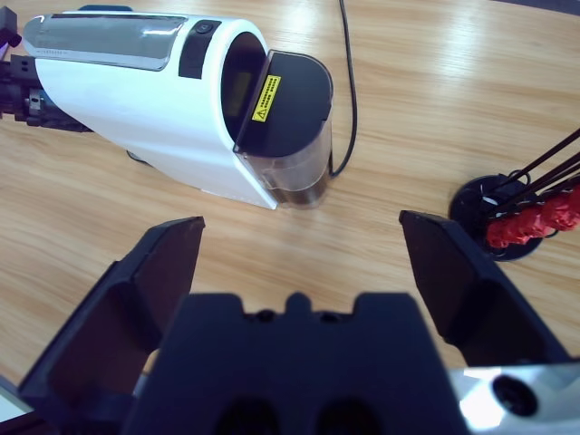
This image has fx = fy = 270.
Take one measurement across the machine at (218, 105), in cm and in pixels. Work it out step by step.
Physical size ≈ 35.9 cm
Edge pixels: (60, 109), (356, 103)
Size in pixels = √((356 − 60)² + (109 − 103)²) = 296 px
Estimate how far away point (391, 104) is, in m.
0.396
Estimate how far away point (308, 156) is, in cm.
23.6
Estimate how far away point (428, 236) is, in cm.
10.0
